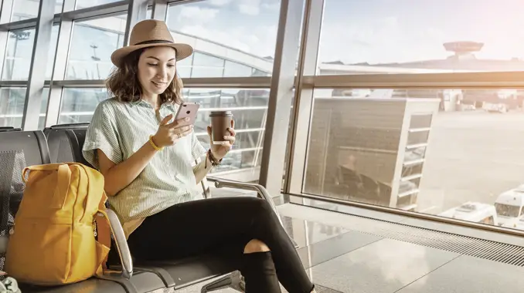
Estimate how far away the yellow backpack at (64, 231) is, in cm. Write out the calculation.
Endpoints: (57, 163), (57, 285)
Real span ≈ 33.8 cm
Apparent span = 285 − 163 = 122 px
Focal length ≈ 490 px
Depth = focal length × real span ÷ apparent span = 490 × 33.8 ÷ 122 = 135.8 cm
